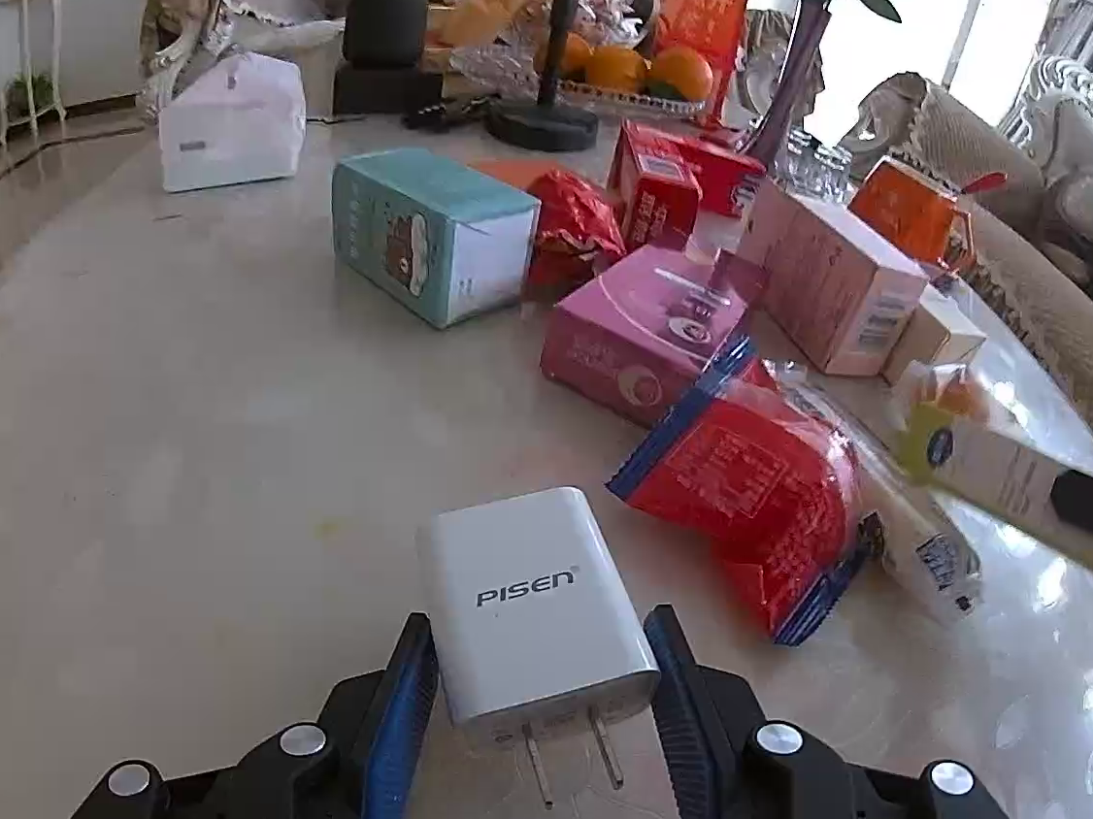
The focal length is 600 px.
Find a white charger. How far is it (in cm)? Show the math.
Pixel: (542, 646)
Edges: (441, 673), (639, 623)
Span in the image = √((639 − 441)² + (673 − 623)²) = 204 px
Actual span ≈ 3.5 cm
Depth = focal length × actual span / span in the image = 600 × 3.5 / 204 = 10.3 cm
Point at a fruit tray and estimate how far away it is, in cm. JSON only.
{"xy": [493, 73], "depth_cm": 50.3}
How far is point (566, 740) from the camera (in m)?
0.13
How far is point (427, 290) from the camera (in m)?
0.22
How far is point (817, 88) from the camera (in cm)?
115.8
